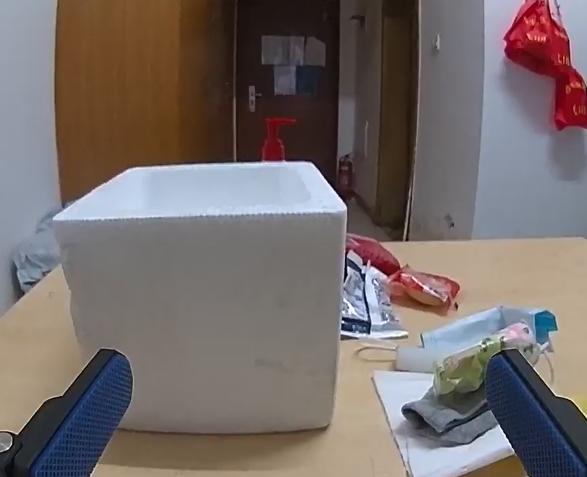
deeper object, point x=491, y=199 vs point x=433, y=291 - point x=491, y=199
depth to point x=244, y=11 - 376 cm
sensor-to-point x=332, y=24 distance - 384 cm
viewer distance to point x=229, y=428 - 27 cm
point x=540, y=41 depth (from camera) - 137 cm
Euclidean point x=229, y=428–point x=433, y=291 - 28 cm
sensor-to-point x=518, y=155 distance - 166 cm
